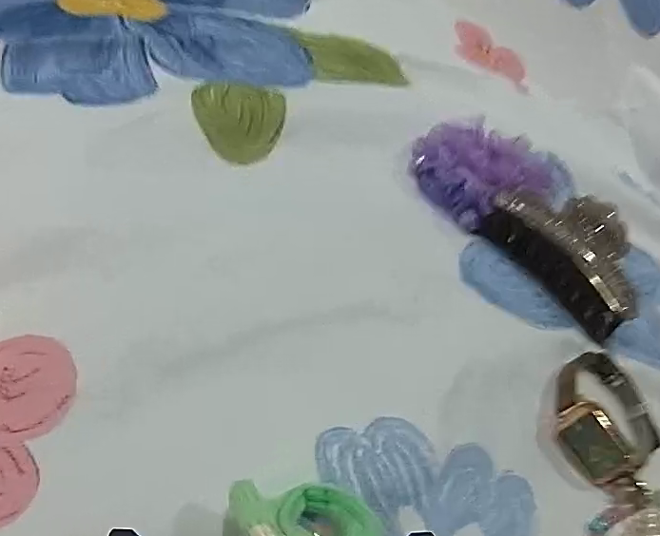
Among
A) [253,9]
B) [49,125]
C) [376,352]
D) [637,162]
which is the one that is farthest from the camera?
[637,162]

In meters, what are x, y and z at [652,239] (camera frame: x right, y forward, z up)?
(0.236, 0.386, 0.032)

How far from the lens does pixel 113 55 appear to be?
0.971ft

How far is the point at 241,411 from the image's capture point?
0.611ft

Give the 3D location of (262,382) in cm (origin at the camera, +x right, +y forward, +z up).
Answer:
(-2.3, 19.6, -3.9)

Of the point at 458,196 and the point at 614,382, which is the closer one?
the point at 614,382

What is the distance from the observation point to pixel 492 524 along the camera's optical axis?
0.189m

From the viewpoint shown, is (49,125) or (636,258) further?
(636,258)

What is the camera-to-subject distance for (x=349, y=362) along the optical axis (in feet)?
0.699

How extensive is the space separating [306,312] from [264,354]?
27 millimetres

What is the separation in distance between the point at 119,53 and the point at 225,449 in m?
0.233

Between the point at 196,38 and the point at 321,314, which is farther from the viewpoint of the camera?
the point at 196,38

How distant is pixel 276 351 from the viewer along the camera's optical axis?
20.6 cm

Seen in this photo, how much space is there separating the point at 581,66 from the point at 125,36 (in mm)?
425

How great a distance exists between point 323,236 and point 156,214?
0.071 metres

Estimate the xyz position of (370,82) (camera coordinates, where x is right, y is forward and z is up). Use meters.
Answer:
(0.028, 0.371, 0.122)

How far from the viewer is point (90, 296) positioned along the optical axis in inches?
7.75

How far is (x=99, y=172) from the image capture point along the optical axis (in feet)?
0.770

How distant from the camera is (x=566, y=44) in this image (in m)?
0.520

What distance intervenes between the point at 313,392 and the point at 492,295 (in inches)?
4.31

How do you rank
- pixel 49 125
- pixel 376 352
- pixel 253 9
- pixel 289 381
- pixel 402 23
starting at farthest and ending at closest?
1. pixel 402 23
2. pixel 253 9
3. pixel 49 125
4. pixel 376 352
5. pixel 289 381

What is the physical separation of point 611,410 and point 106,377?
0.219 m

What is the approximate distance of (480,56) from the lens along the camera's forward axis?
1.571ft
